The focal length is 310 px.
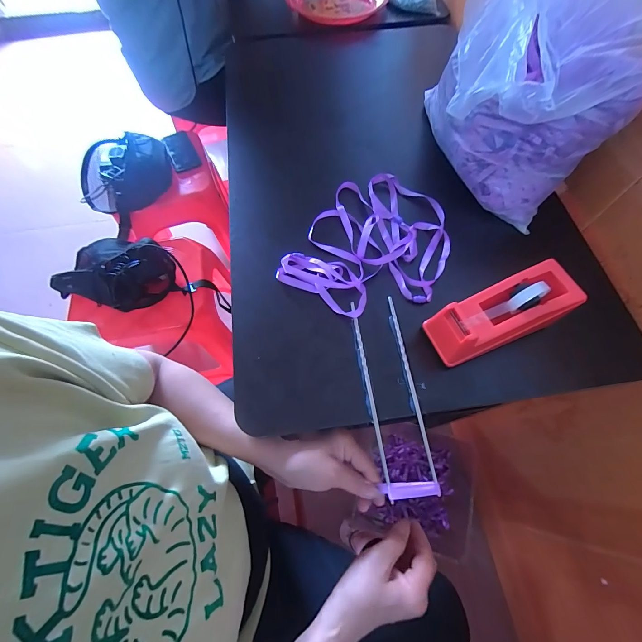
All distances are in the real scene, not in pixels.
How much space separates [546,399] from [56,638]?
723 mm

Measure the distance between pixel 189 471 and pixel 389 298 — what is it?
0.29 m

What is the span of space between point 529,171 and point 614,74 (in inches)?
4.47

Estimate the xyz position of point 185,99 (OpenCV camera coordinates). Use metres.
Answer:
(-0.430, -0.705, 1.001)

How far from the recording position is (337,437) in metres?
0.35

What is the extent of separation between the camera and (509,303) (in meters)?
0.33

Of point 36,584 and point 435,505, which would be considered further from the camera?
point 435,505

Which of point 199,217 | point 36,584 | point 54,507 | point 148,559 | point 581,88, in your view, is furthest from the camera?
point 199,217

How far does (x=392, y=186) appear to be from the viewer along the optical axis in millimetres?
492

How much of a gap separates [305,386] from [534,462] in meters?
0.62

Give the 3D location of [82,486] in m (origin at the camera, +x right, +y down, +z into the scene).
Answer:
(-0.152, 0.105, 0.200)

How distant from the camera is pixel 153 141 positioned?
0.92 m

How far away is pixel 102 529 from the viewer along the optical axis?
198 millimetres

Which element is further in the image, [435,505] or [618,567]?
[435,505]

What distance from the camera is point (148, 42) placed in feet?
2.86

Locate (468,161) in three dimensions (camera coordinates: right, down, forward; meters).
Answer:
(0.207, -0.223, 0.442)

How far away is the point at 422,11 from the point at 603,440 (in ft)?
3.19

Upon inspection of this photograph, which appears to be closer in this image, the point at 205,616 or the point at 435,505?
the point at 205,616

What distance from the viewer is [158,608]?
21.2 centimetres

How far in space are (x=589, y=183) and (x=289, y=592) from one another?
73.7cm

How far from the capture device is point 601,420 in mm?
502

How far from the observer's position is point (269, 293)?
40.9 cm

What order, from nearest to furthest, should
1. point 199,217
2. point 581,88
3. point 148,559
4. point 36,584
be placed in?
point 36,584 → point 148,559 → point 581,88 → point 199,217
